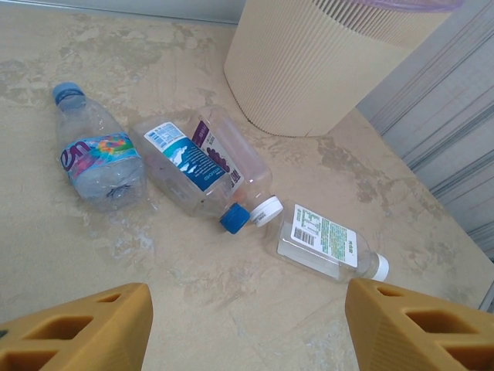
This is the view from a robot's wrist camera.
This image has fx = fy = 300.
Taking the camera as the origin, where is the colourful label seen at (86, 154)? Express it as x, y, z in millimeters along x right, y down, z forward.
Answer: (-149, -28, 283)
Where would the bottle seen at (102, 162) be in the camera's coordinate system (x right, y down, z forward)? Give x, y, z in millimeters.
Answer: (-134, -20, 283)
